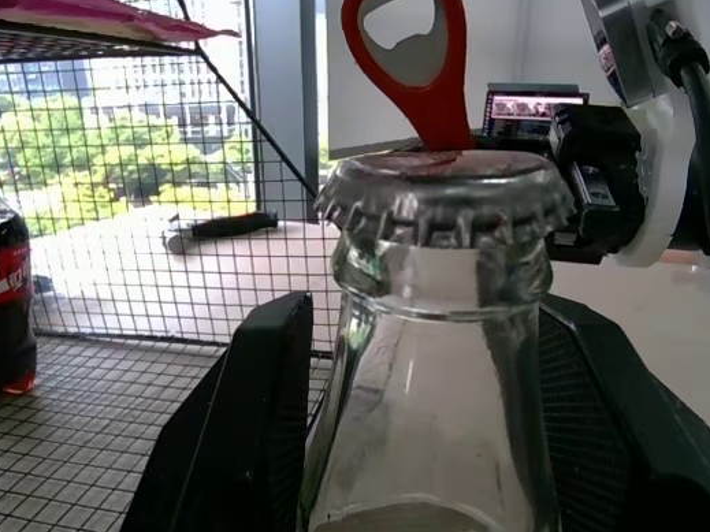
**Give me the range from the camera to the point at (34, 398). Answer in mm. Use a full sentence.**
The distance between the lens and the point at (34, 398) is 321 millimetres.

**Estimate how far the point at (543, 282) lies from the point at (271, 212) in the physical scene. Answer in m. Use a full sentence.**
Between the point at (271, 212) and the point at (543, 282), the distance is 0.645 metres.

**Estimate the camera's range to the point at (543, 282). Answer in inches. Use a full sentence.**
Measured from the camera, the point at (543, 282) is 2.9 inches away.

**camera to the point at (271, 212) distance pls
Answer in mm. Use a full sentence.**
In camera coordinates, the point at (271, 212) has a depth of 700 millimetres.

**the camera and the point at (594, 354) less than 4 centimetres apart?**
nope

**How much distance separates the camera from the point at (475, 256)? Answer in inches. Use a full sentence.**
Measured from the camera, the point at (475, 256) is 2.7 inches away.

